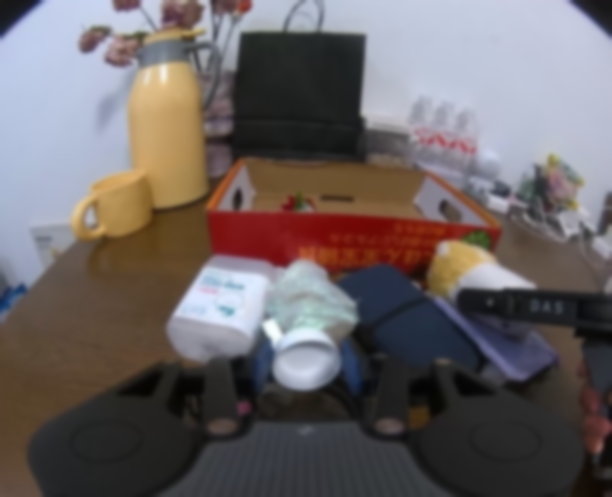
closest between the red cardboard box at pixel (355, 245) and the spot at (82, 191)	the red cardboard box at pixel (355, 245)
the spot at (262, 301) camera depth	0.199m
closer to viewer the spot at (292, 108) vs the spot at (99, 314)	the spot at (99, 314)
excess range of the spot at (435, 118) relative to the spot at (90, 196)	0.253m
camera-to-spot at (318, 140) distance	0.520m
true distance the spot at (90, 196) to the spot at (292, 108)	0.395m
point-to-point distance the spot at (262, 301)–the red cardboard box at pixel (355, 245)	0.120m
